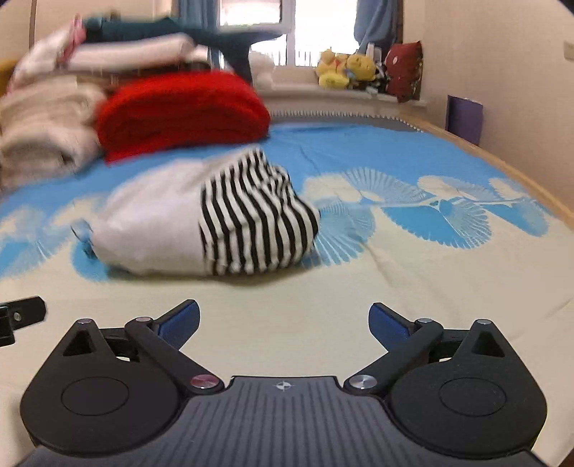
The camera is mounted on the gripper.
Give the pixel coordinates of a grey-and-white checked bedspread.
not in view
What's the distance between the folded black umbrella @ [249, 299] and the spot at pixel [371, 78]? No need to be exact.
not in view
Which is closer: the spot at pixel [315, 137], the spot at pixel [319, 314]?
the spot at pixel [319, 314]
Need depth of the spot at pixel [306, 146] from the camera. No need to be exact.
79 cm
What is the Euclidean distance between the spot at pixel [78, 270] and the blue fan-patterned bedspread @ [412, 273]? No need to be exact.
51 cm
